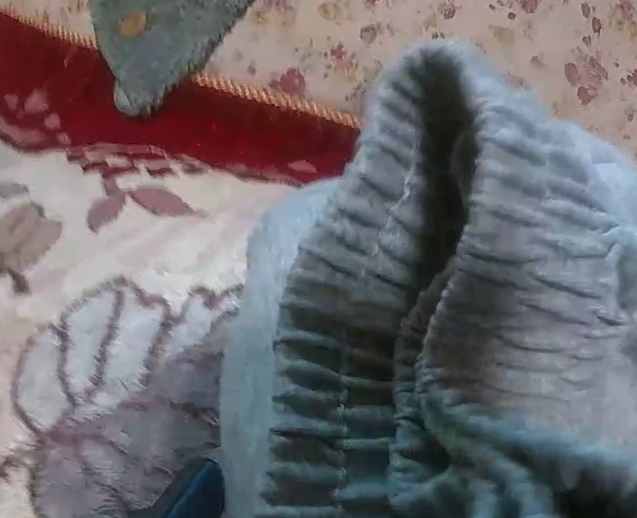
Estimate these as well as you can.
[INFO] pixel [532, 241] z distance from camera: 0.07 m.
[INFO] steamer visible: No.
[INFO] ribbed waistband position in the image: [412, 317]
